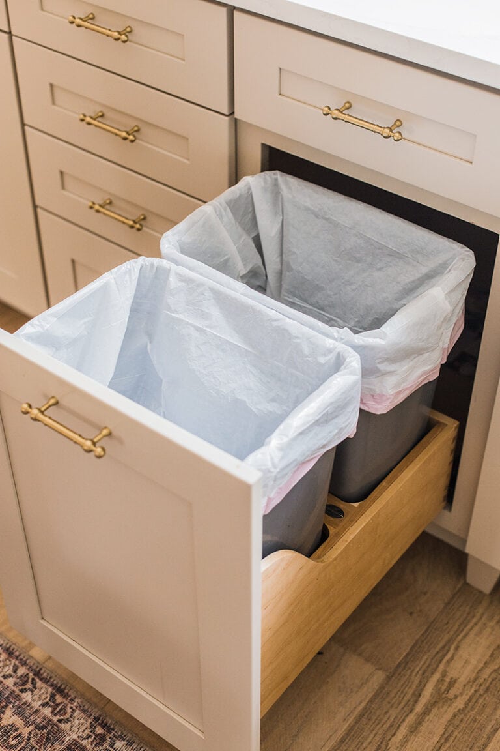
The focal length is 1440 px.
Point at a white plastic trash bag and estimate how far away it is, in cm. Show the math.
Pixel: (211, 362)
Edges: (60, 302), (355, 429)
Size in the image = sqrt((355 - 60)**2 + (429 - 302)**2) = 321 px
Physical size ~ 35.2 cm
Depth = focal length * physical size / size in the image = 1440 * 35.2 / 321 = 157.9 cm
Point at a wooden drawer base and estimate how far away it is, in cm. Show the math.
Pixel: (348, 559)
Edges: (261, 712), (456, 424)
Size in the image = sqrt((456 - 261)**2 + (712 - 424)**2) = 348 px
Physical size ~ 39.6 cm
Depth = focal length * physical size / size in the image = 1440 * 39.6 / 348 = 163.9 cm
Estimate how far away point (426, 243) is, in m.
1.659
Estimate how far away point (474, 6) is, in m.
1.611
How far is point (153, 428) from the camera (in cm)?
132.0
